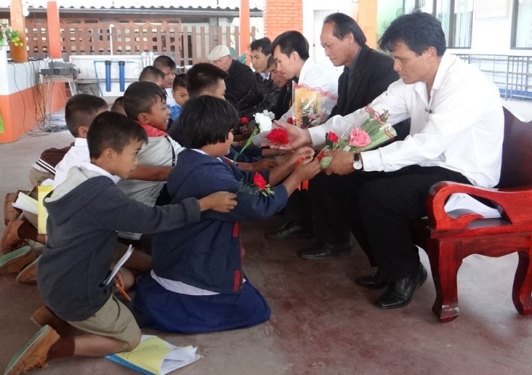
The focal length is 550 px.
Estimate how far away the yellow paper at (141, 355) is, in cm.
228.1
